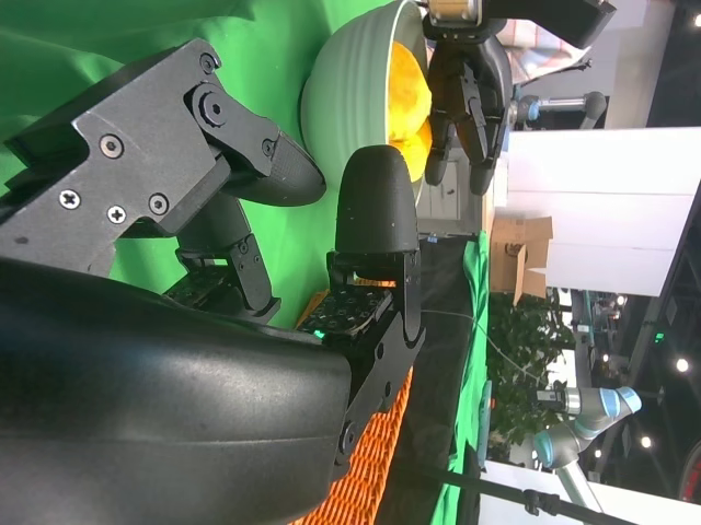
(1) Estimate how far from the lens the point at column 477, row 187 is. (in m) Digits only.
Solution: 0.483
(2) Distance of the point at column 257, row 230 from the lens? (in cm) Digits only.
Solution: 34.2
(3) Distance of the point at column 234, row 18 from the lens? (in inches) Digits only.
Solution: 11.7
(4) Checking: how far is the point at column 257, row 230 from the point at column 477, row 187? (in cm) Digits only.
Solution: 26.4
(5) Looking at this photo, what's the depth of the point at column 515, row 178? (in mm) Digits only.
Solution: 2209
